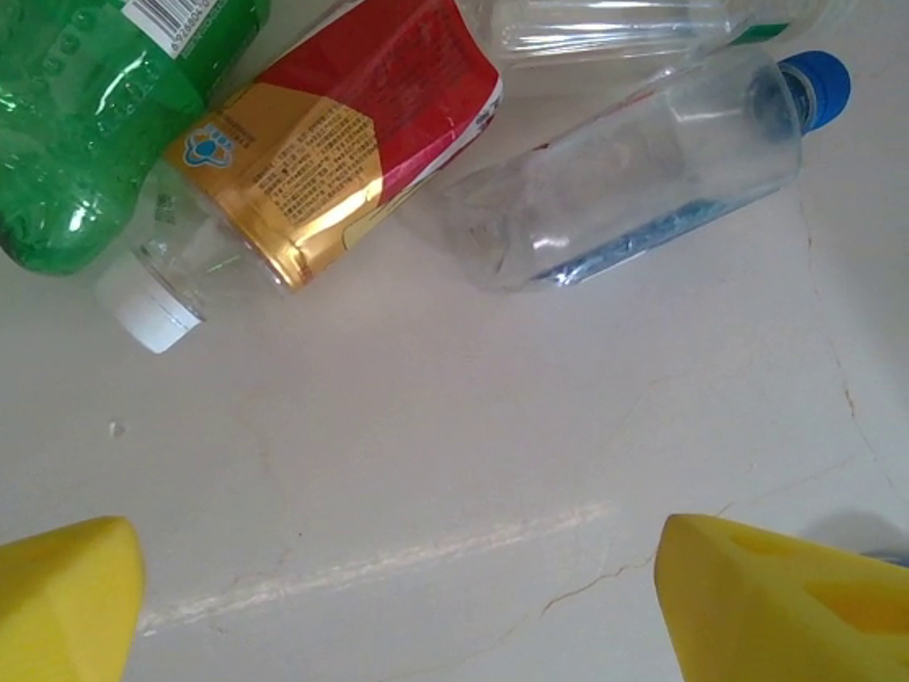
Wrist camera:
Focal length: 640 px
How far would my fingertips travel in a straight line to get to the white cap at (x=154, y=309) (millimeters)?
114 mm
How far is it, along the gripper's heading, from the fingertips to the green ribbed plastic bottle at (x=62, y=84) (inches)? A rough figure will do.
4 in
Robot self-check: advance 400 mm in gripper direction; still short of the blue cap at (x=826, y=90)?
no
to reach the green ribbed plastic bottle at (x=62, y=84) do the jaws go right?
no
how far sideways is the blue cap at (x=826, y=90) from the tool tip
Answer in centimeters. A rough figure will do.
right by 16 cm
